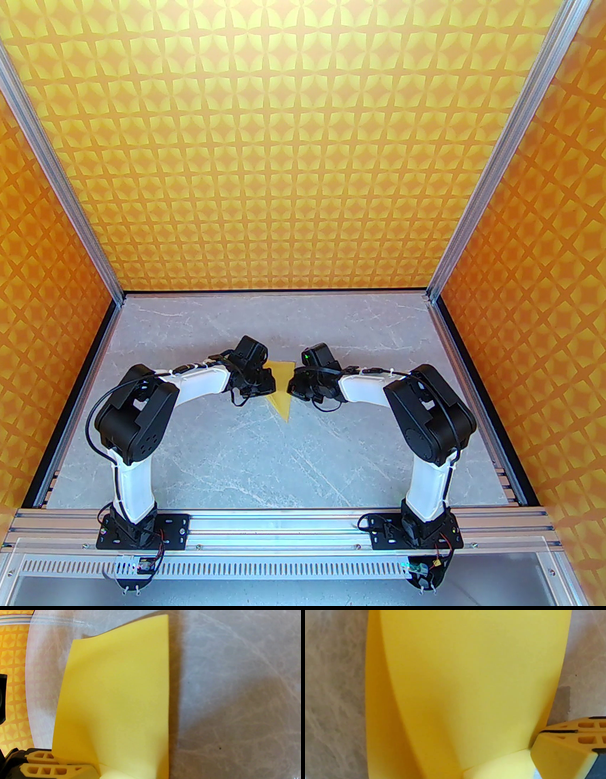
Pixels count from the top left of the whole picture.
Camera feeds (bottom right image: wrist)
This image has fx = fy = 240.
> Does the hand have to go higher or lower in its camera image to point at the paper at (459, 636)?
Up
> After going 1.8 in forward, am I still short of the paper at (459, 636)?
No
> side-to-side offset of the paper at (459, 636) from fingertips
Give it in inches.
Right: 0.3 in
